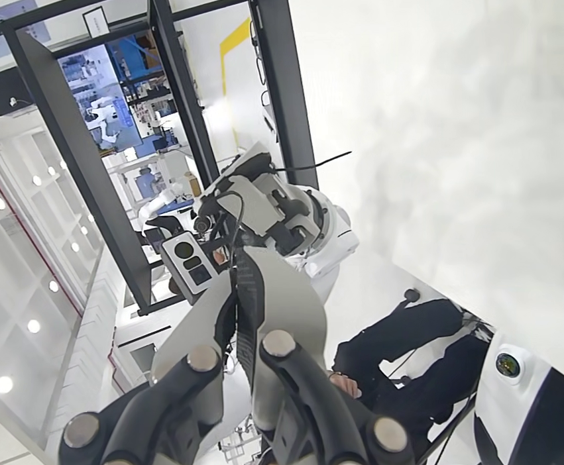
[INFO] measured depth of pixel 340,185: 55.4 cm
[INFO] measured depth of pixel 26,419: 272.0 cm
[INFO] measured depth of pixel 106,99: 317.3 cm
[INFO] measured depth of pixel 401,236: 44.1 cm
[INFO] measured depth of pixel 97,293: 434.0 cm
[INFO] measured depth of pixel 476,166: 29.8 cm
